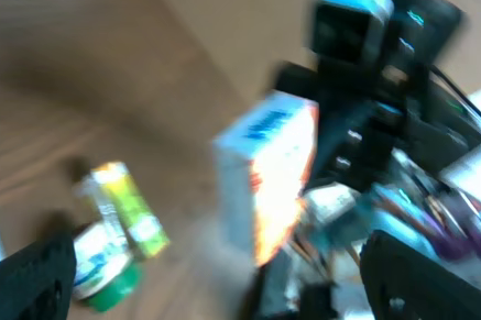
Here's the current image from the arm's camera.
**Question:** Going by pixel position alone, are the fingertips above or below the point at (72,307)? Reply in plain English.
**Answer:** In the camera image, the fingertips are above the point at (72,307).

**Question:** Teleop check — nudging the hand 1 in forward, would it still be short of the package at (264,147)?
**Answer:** Yes

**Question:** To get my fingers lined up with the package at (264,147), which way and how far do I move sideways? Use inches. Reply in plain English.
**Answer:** Roughly 0.9 in to the right for the package at (264,147).

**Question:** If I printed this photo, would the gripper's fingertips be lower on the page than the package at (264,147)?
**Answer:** Yes.

